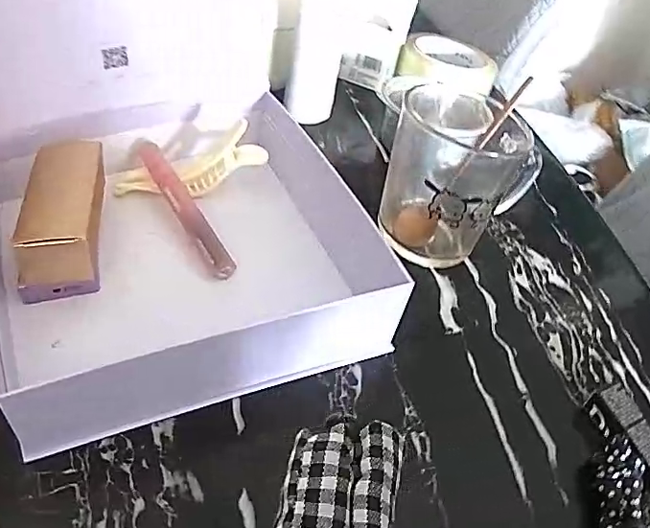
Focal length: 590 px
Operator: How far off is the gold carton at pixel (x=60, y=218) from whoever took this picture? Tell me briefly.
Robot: I'd estimate 31.8 centimetres.
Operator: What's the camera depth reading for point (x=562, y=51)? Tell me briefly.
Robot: 212.8 centimetres from the camera.
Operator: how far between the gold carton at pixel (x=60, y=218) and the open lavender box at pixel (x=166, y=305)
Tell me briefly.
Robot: Looks like 8.4 centimetres.
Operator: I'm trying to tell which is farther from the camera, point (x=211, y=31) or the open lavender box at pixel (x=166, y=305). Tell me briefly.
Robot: Point (x=211, y=31), it's more distant.
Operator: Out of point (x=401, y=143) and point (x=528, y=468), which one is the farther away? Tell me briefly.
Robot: Point (x=401, y=143) is the more distant one.
